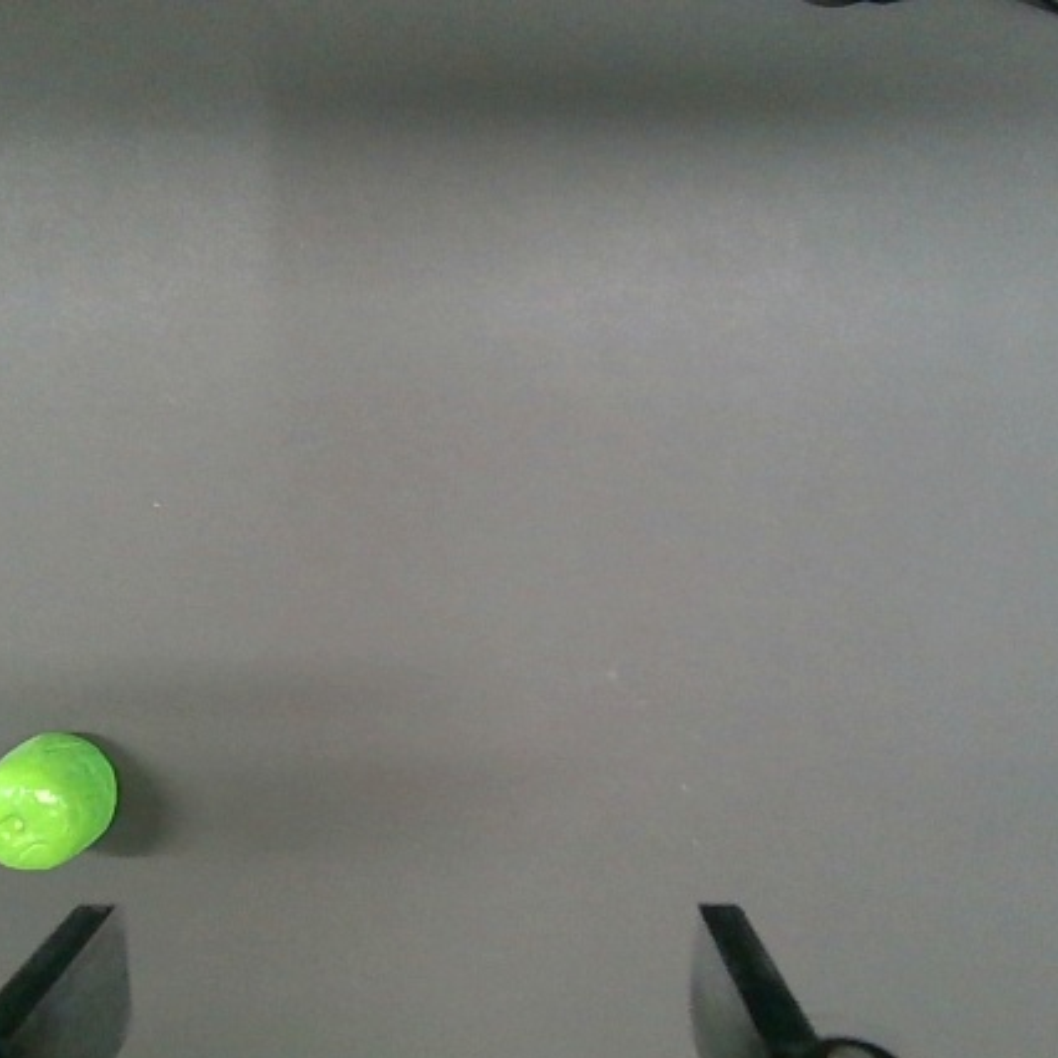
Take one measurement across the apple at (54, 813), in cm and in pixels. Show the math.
Actual span ≈ 7.3 cm
Edges: (9, 754), (84, 853)
Span in pixels = √((84 − 9)² + (853 − 754)²) = 124 px
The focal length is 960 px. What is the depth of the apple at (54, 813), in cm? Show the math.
Distance = focal length × actual span / span in pixels = 960 × 7.3 / 124 = 56.5 cm
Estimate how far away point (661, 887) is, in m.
0.61
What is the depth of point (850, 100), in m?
0.52
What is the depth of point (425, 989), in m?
0.63
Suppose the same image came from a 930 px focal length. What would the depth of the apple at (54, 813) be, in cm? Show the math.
Distance = focal length × actual span / span in pixels = 930 × 7.3 / 124 = 54.8 cm
